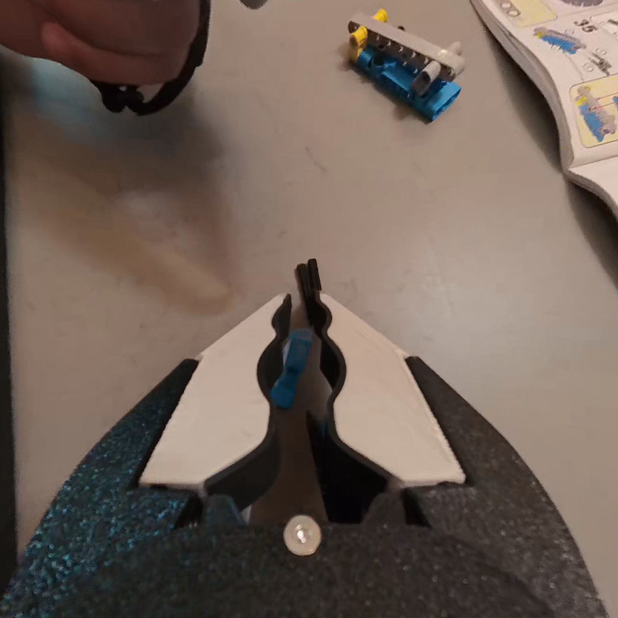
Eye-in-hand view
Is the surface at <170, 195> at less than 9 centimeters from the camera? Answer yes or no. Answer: No.
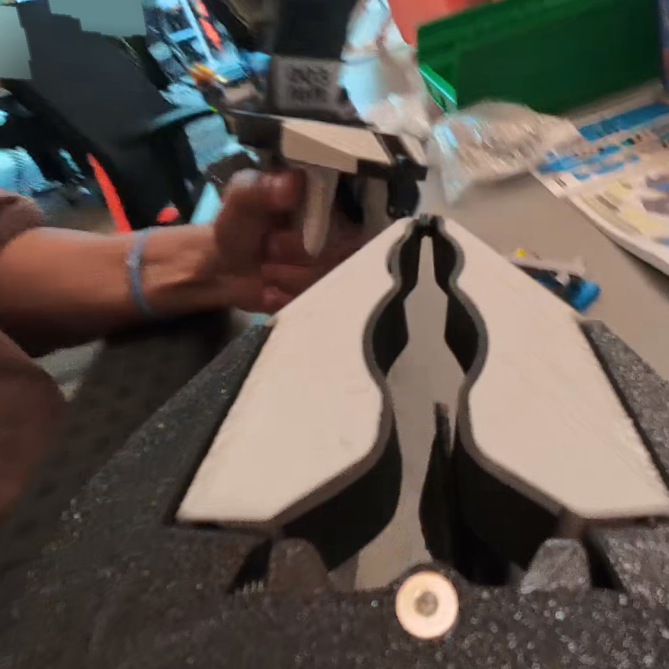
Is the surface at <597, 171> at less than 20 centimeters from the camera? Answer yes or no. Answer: No.
